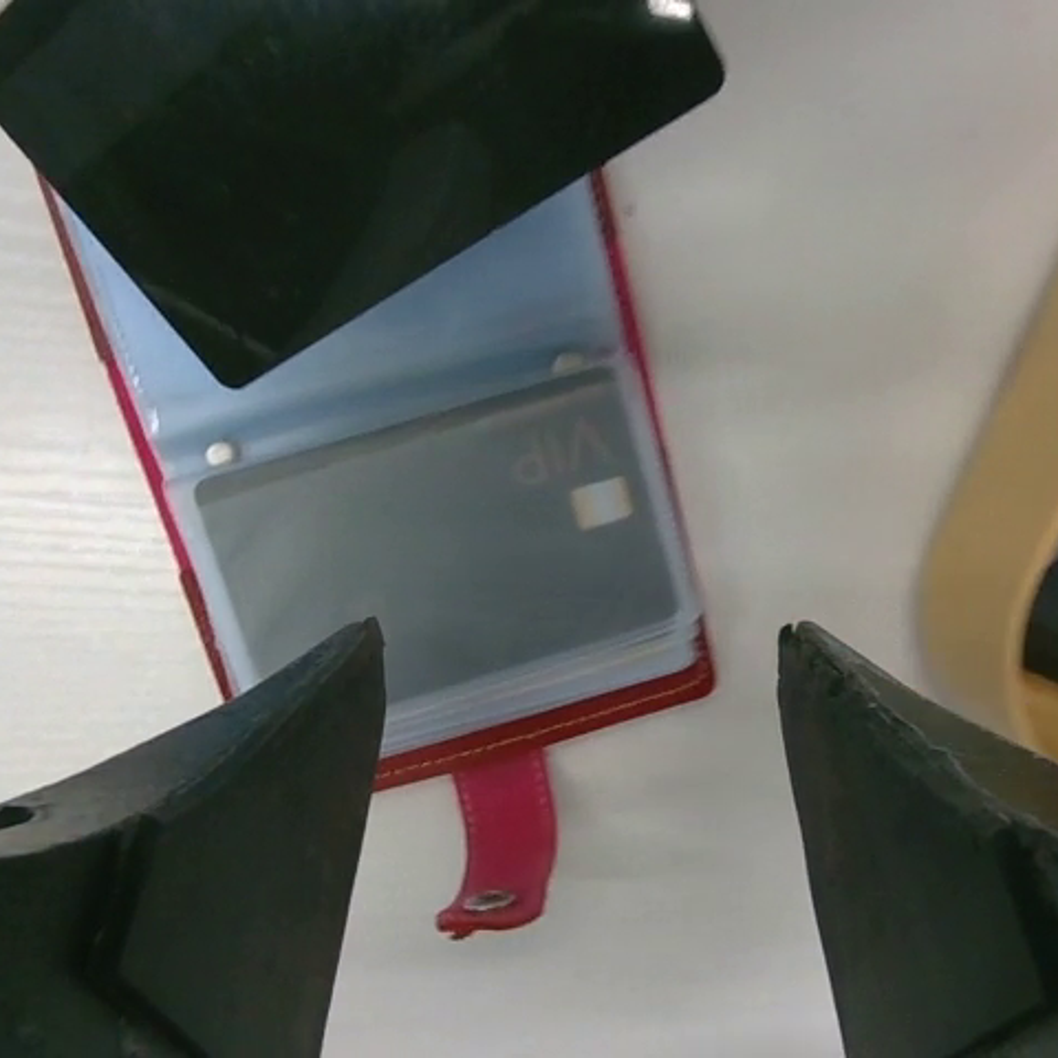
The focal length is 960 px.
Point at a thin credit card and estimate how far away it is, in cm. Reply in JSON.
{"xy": [459, 527], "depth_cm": 18.8}
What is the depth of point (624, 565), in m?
0.194
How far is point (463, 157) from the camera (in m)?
0.118
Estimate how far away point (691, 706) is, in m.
0.218
